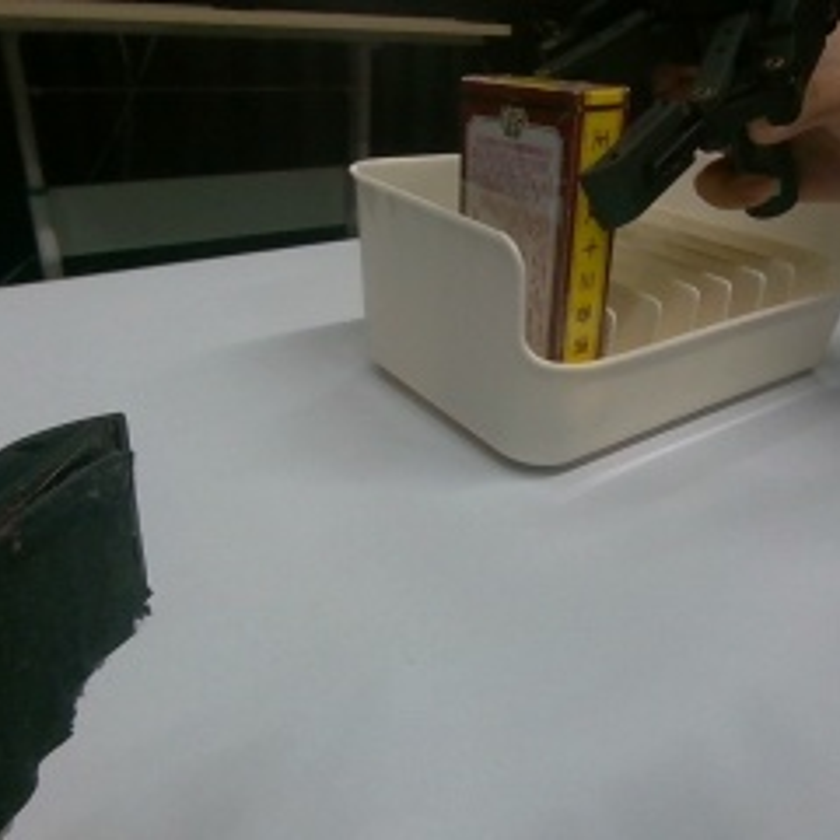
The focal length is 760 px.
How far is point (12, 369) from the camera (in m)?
0.341
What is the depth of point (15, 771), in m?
0.071
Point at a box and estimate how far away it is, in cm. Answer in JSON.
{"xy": [537, 190], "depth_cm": 25.6}
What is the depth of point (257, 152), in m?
1.854
